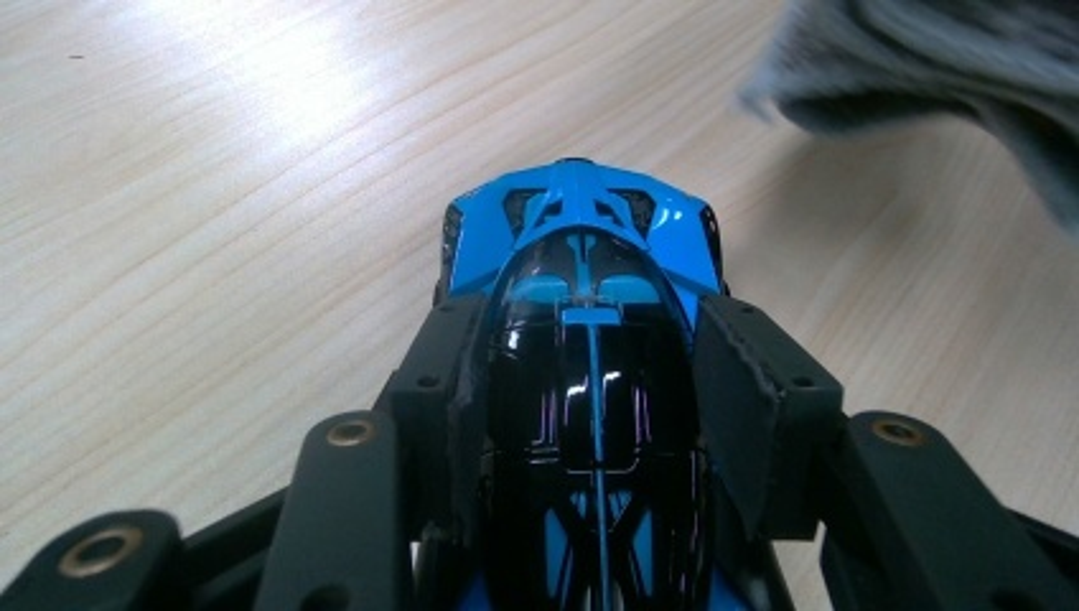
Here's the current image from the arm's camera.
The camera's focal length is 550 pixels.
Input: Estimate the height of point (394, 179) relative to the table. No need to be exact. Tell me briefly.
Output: It's 0 inches up.
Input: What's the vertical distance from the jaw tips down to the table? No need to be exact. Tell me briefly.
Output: I'd estimate 1 inch.
